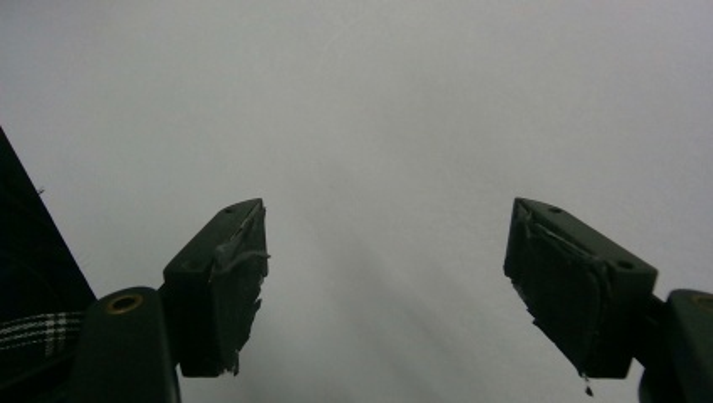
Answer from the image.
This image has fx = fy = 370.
<question>Guess how far the spot at 268,98 is from the lens. Report lengths in centimetres.</question>
<answer>21.2 cm</answer>
<question>Tell me the distance between the camera and the spot at 555,252. Report lengths in centimetres.</question>
<answer>7.8 cm</answer>
<question>Which has the lower depth value, the spot at 372,318 or the spot at 646,289?</question>
<answer>the spot at 646,289</answer>
<question>Between the spot at 268,98 and the spot at 274,148, how far is it in centimetres?</question>
<answer>3.5 cm</answer>
<question>The spot at 654,274 or the spot at 485,296: which one is nearer the camera?</question>
<answer>the spot at 654,274</answer>
<question>From where this photo was taken, how far away is the spot at 274,148 in centimetres?</question>
<answer>19.9 cm</answer>
